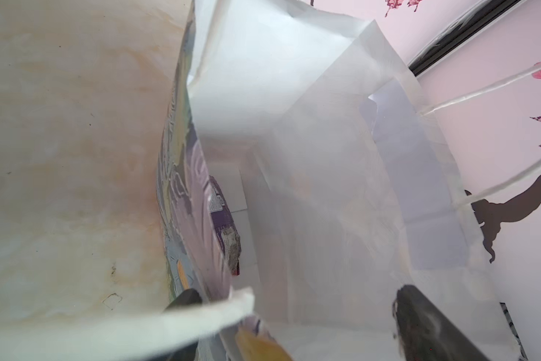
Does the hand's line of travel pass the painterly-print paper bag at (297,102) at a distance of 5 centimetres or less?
Yes.
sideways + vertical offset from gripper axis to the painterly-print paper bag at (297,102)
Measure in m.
0.003 right; 0.031 up
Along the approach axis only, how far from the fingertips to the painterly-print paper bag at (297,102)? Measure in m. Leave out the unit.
0.169
